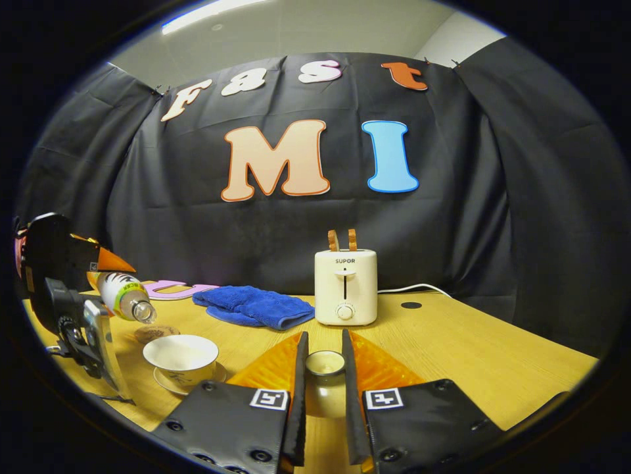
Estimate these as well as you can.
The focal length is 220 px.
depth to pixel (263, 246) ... 28.2 inches
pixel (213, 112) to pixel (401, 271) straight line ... 43.6 inches
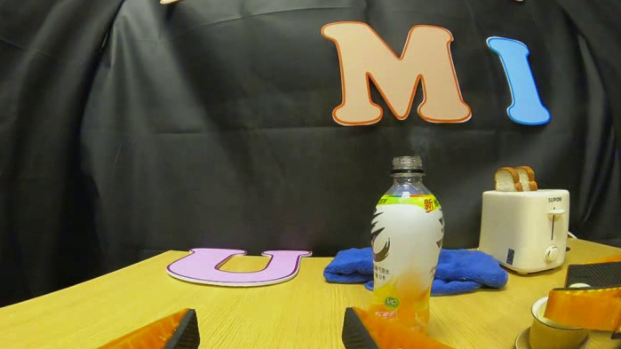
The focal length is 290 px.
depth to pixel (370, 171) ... 27.3 inches
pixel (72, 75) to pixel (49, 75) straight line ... 4.2 inches
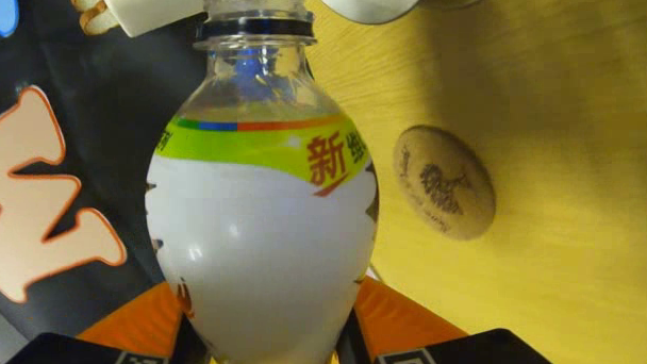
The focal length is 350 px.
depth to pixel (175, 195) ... 3.0 inches
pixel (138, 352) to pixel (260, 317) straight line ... 1.4 inches
